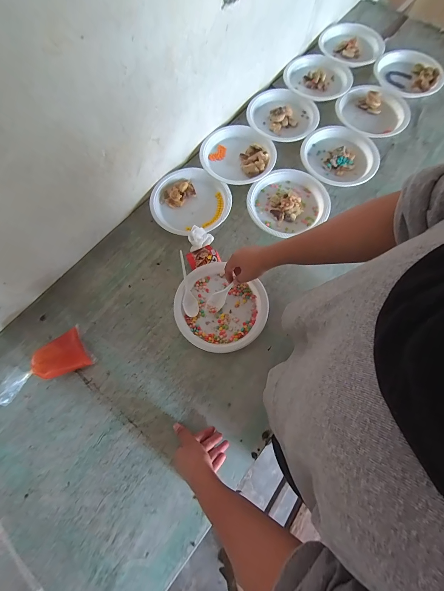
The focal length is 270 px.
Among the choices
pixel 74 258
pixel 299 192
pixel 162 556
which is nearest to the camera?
pixel 162 556

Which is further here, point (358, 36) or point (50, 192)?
point (358, 36)

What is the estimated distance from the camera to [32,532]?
48.8cm

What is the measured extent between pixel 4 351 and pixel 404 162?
1123 mm

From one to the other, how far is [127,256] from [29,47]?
393mm

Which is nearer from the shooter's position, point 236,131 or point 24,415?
point 24,415

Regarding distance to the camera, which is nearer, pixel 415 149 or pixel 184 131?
pixel 184 131

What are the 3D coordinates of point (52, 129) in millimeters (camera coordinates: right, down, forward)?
(-272, -266, 437)

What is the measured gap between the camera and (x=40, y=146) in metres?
0.439

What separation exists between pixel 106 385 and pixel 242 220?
1.640 feet

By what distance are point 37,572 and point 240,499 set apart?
1.279 feet

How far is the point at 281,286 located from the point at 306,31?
2.814 feet

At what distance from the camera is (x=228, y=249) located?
681mm

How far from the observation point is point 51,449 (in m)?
0.537

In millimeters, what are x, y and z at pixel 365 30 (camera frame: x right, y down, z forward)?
(484, -896, 920)

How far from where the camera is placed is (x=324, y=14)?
33.70 inches

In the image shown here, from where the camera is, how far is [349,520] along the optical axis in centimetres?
19.0

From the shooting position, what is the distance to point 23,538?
485 mm

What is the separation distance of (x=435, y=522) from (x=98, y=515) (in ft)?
1.859

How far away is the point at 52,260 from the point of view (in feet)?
1.971

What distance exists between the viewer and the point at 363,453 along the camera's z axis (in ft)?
0.590

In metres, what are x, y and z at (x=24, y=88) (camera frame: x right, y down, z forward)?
(-0.273, -0.288, 0.378)

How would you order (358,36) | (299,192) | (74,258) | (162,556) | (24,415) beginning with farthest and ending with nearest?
1. (358,36)
2. (299,192)
3. (74,258)
4. (24,415)
5. (162,556)
